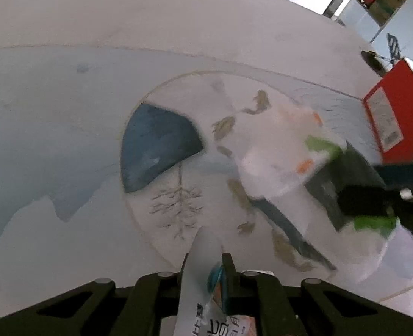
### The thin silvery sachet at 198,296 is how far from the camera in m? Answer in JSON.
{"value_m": 0.103}

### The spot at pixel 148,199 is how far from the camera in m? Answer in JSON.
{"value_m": 0.215}

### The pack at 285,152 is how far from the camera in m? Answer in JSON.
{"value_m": 0.157}

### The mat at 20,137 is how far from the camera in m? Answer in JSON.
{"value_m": 0.205}

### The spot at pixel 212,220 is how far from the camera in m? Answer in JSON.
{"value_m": 0.222}

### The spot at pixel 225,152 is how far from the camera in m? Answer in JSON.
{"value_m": 0.260}

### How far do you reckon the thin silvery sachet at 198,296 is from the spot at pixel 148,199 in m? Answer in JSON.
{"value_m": 0.121}

